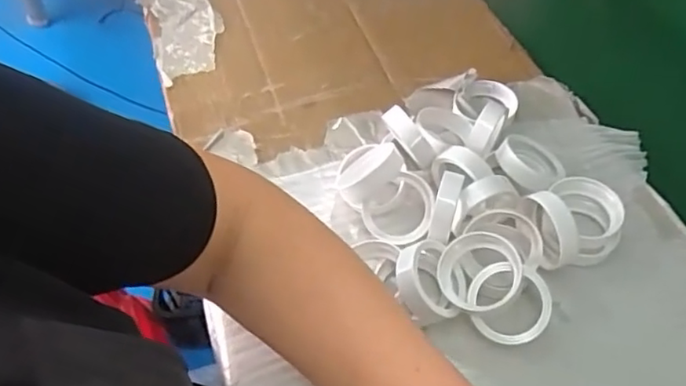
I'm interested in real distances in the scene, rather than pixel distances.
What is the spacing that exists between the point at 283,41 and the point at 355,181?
0.227 metres

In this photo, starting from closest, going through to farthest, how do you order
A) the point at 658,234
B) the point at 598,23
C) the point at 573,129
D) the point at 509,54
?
the point at 658,234
the point at 573,129
the point at 509,54
the point at 598,23

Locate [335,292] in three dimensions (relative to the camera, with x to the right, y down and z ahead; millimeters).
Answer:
(-4, 52, 319)

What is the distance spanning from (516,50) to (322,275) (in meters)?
0.372

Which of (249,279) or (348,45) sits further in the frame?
(348,45)

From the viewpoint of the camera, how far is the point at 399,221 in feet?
1.502

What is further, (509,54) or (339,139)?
(509,54)

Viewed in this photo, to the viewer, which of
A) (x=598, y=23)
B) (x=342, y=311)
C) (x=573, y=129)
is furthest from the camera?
(x=598, y=23)

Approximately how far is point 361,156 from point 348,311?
0.175 m

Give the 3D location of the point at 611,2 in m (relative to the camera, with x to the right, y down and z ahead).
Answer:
(0.540, -0.382, 1.213)

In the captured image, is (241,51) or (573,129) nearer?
(573,129)

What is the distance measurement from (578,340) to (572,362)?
16 millimetres

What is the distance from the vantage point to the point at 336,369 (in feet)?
1.019

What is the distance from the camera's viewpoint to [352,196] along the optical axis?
439mm

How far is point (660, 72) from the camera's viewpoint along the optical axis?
116.6cm

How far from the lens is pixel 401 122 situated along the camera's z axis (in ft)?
1.467

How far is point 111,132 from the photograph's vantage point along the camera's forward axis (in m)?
0.292

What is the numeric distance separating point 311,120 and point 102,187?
0.853ft

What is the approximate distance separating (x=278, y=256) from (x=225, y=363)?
116 mm

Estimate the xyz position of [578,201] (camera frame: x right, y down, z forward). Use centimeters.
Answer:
(17.5, 0.6, 44.9)

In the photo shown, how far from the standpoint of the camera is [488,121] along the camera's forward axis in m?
0.458

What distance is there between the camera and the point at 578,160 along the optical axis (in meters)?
0.484

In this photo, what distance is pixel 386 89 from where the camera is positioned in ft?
1.804
